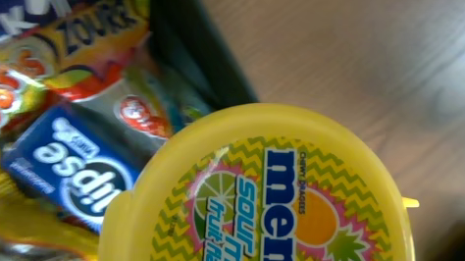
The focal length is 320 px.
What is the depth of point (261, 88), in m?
0.235
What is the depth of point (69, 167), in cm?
15.0
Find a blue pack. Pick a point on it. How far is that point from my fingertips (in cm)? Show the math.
Where the fingertips would meet: at (259, 258), depth ~ 9.5 cm
Blue pack: at (60, 159), depth ~ 14.8 cm
Forward = object depth - fingertip depth = 14.8 - 9.5 = 5.3 cm
Right of the fingertips ~ -9.4 cm
Down from the fingertips ~ -2.7 cm
Total distance = sqrt(forward**2 + right**2 + down**2) = sqrt(5.3**2 + (-9.4)**2 + (-2.7)**2) = 11.1 cm
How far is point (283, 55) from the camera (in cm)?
23.6
